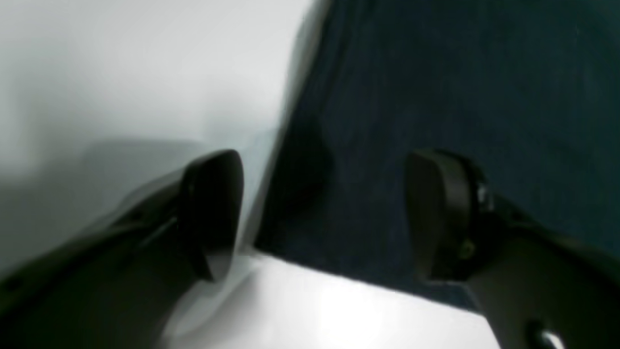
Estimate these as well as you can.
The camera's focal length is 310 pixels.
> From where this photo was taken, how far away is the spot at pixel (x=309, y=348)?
That's 0.13 m.
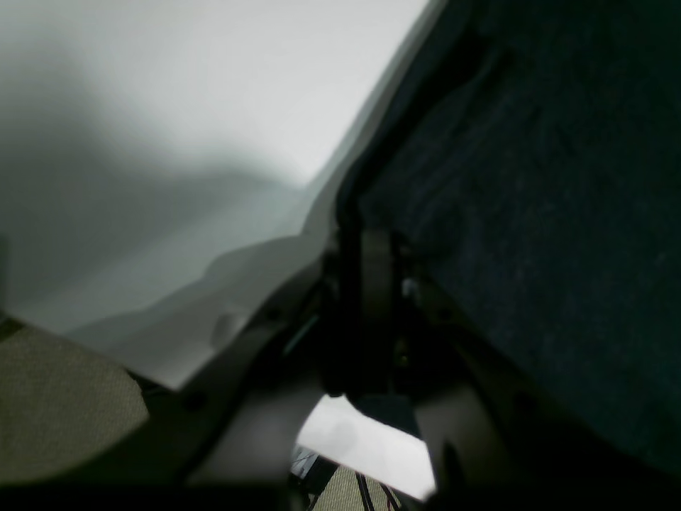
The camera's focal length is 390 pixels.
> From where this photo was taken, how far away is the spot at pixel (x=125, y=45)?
That's 0.13 m.
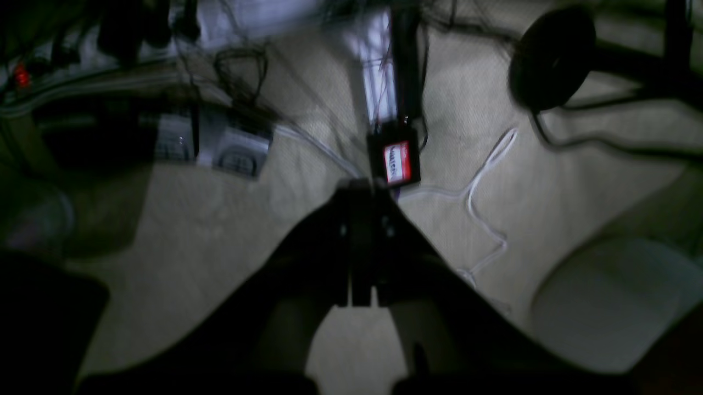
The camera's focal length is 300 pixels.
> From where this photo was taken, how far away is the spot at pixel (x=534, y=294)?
That's 1.19 m.
